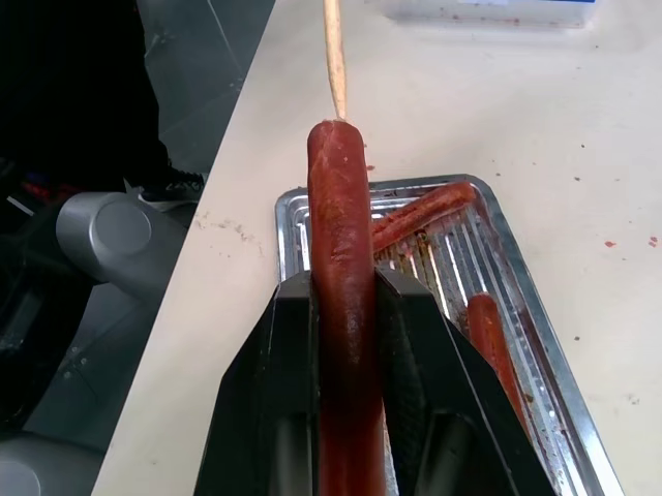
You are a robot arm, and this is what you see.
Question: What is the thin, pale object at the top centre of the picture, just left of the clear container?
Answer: A wooden stick

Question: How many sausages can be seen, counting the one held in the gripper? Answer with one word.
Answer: Three

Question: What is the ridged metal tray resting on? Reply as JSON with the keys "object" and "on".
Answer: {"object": "metal tray", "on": "white table"}

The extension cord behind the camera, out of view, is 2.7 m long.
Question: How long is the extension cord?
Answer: The extension cord is 2.7 m long.

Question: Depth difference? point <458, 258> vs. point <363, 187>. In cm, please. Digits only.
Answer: 13.8

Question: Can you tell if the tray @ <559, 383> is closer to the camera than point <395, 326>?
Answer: No

